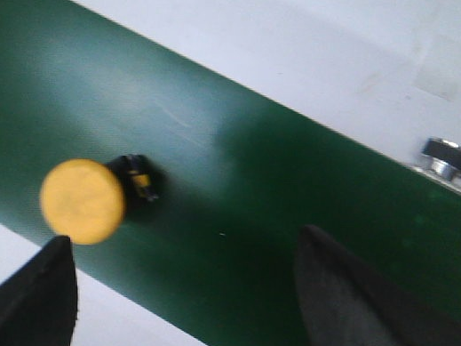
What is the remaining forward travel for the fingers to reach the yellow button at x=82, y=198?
The yellow button at x=82, y=198: 0.078 metres.
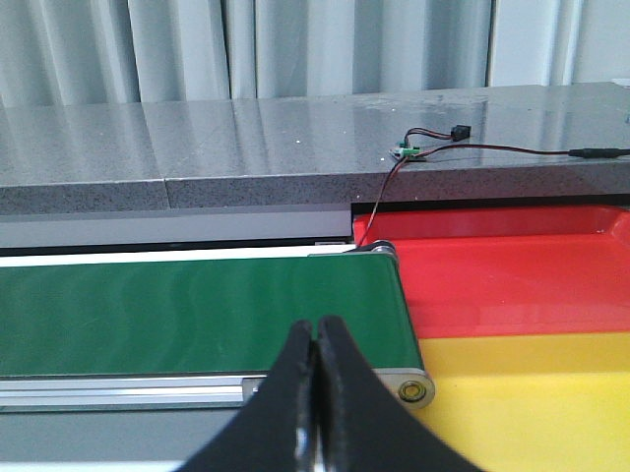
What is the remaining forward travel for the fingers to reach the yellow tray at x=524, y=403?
The yellow tray at x=524, y=403: 0.184 metres.
